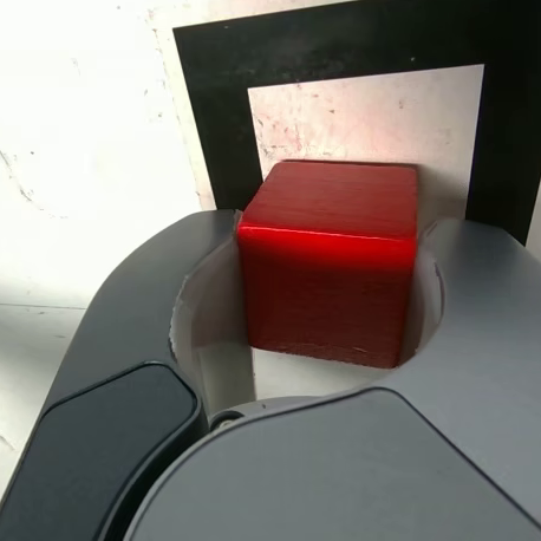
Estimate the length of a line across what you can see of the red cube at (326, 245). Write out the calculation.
True span ≈ 5.5 cm
Edges: (321, 358), (330, 163)
Span in pixels = √((330 - 321)² + (358 - 163)²) = 195 px
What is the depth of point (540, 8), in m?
0.103
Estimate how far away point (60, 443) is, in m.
0.064
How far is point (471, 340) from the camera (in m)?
0.070
